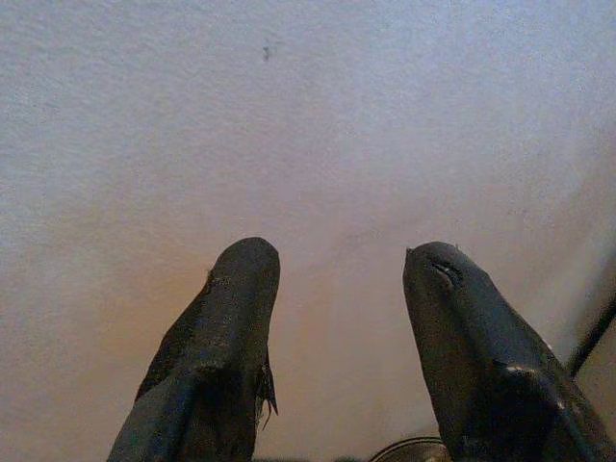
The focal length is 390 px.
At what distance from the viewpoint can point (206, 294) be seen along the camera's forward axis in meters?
0.07

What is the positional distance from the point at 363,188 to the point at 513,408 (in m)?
0.17

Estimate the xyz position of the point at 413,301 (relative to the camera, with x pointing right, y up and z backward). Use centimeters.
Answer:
(2.4, -1.7, -9.5)

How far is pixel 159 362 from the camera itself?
0.06 metres

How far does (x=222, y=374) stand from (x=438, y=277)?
46 mm

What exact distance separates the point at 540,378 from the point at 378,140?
0.534 ft

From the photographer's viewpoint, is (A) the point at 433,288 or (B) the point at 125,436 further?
(A) the point at 433,288

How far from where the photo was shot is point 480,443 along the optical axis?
0.07m

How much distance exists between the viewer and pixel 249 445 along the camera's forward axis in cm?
7.3

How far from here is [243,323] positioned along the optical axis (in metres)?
0.07

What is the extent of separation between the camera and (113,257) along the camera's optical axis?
0.18 metres

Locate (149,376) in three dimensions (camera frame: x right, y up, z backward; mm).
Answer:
(-25, -23, -62)

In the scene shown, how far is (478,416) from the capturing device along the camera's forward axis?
63mm

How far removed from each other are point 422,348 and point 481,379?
25mm

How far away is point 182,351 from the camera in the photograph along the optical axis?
6.3 centimetres

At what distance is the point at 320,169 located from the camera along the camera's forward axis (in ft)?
0.66

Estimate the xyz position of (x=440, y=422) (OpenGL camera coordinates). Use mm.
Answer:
(25, -36, -76)

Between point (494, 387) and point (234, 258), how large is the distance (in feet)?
0.18
